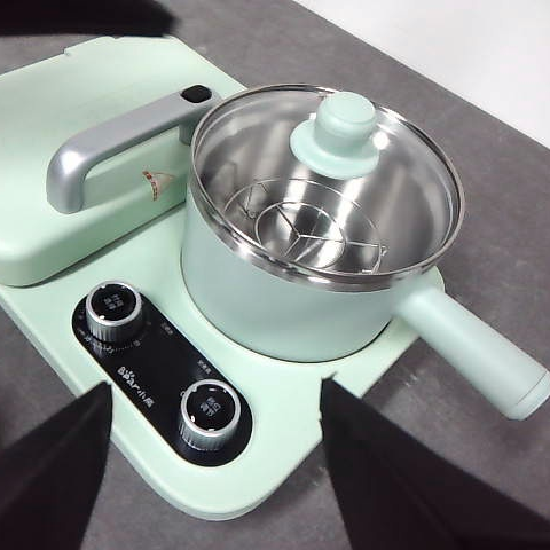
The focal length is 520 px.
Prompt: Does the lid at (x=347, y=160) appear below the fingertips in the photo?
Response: No

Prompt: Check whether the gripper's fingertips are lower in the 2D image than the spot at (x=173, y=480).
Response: No

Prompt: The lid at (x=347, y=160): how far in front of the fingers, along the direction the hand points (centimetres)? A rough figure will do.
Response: ~17 cm

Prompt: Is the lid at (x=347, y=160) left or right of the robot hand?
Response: Right

